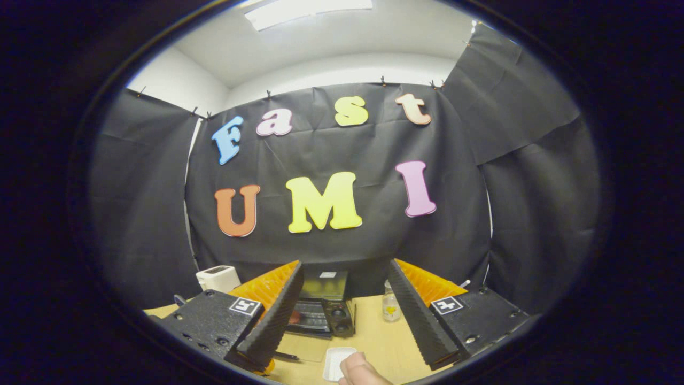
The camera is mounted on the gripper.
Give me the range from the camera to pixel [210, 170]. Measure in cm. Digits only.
83

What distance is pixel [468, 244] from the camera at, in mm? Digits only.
693

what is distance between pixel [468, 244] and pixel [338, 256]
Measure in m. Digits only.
0.68

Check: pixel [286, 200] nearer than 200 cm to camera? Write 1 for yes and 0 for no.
1

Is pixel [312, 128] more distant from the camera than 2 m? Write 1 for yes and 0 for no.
0

